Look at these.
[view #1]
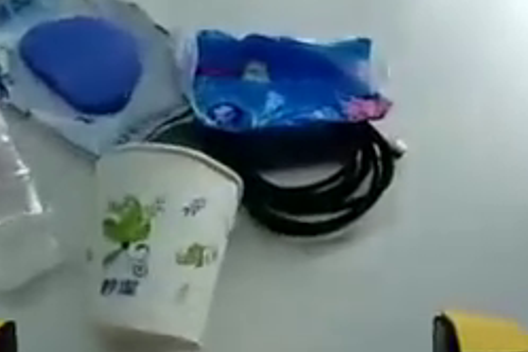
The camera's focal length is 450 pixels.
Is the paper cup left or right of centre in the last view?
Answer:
left
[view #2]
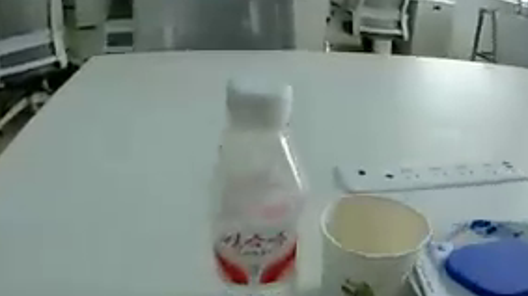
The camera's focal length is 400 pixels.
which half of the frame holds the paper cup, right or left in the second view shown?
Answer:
right
